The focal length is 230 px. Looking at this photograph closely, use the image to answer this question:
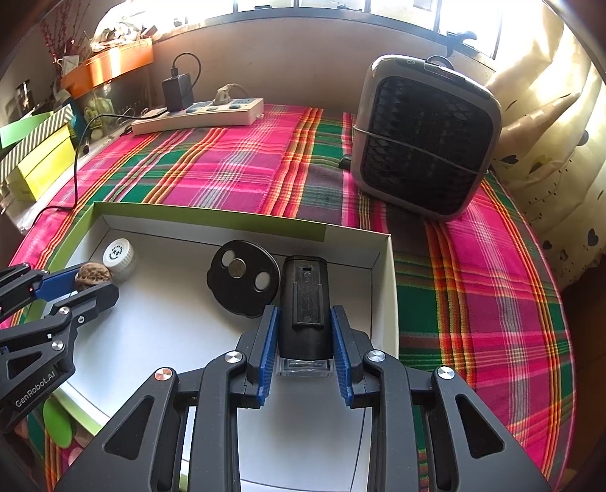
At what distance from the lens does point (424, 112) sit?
4.99 inches

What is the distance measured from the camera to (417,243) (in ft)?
0.573

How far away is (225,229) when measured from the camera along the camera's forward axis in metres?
0.144

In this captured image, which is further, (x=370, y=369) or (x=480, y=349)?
(x=480, y=349)

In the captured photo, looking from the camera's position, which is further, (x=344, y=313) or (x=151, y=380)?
(x=344, y=313)

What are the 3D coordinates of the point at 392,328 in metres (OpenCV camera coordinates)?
(0.042, 0.034, 0.097)

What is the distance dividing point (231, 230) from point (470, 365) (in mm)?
184

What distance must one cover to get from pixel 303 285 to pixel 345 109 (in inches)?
17.05

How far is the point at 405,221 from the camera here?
0.621 feet

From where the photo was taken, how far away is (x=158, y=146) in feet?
0.908

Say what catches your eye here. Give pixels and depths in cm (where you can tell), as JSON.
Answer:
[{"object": "curtain", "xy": [548, 132]}, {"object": "walnut", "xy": [92, 275]}, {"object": "cap", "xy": [119, 254], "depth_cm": 12.9}, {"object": "grey heater", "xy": [424, 136], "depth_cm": 13.9}]

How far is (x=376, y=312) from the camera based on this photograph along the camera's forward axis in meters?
0.125

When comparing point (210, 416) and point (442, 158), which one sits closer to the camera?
point (210, 416)

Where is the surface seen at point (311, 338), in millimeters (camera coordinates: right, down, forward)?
(5, 38, 101)

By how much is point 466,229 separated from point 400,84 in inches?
6.06

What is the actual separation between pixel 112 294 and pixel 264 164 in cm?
18.9

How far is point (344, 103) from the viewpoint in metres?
0.397

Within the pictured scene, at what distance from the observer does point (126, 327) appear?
116mm
